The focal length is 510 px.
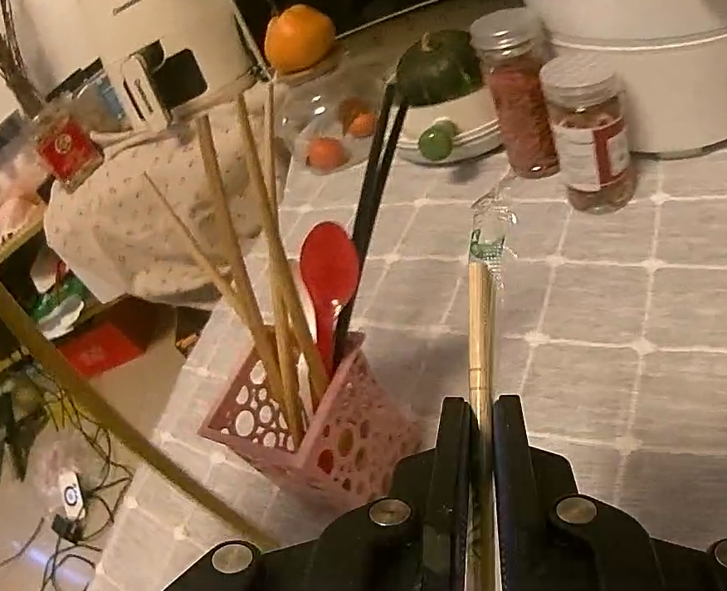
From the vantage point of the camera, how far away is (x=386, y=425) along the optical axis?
283 millimetres

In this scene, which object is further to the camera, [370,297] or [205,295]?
[205,295]

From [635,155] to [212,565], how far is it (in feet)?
1.450

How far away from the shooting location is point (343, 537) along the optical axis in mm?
76

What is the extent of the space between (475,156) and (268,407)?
32.4cm

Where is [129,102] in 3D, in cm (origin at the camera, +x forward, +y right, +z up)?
(69.4, -37.8, 28.5)

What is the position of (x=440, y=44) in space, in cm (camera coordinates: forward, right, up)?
(46.2, 6.6, 24.9)

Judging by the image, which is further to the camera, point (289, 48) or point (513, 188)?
point (289, 48)

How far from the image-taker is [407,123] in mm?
473

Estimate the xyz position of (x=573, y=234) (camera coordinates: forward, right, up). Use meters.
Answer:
(0.368, 0.161, 0.047)

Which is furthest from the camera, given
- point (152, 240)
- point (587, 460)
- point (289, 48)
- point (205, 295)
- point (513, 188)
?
point (205, 295)

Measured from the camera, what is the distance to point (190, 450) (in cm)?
39.6

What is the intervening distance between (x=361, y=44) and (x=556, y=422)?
1.710 feet

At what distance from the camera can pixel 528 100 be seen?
37.6 centimetres

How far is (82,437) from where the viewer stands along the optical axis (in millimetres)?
1028

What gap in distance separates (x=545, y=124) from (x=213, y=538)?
0.416 m

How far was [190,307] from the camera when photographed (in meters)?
0.874

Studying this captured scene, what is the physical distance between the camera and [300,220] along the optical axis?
1.794 ft

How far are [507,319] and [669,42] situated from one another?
239 mm

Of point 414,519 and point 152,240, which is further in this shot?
point 152,240

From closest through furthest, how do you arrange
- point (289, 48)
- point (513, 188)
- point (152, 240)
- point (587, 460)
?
1. point (587, 460)
2. point (513, 188)
3. point (289, 48)
4. point (152, 240)

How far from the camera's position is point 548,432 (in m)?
0.277

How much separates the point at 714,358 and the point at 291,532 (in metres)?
0.288
